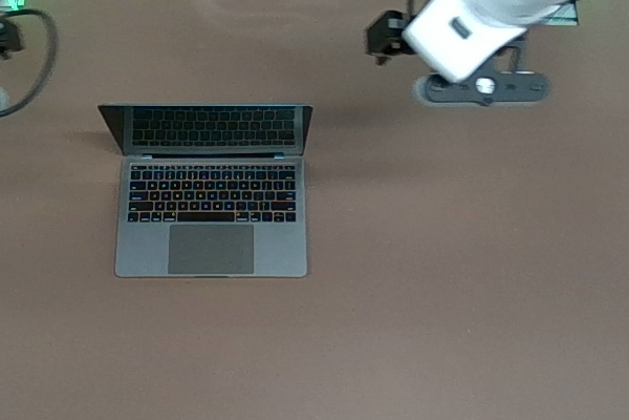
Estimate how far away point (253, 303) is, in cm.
108.1
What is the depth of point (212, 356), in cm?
105.3
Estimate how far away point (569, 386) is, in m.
1.038
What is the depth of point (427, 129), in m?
1.177
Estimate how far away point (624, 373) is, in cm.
105.0
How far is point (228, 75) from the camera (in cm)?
121.1
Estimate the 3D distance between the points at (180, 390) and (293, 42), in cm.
63.7
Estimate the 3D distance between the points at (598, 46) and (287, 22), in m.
0.559
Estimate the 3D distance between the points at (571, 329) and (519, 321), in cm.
8.2
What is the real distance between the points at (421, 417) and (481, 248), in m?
0.292
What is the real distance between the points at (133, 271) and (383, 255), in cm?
40.3
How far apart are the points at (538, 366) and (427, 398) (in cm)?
18.0
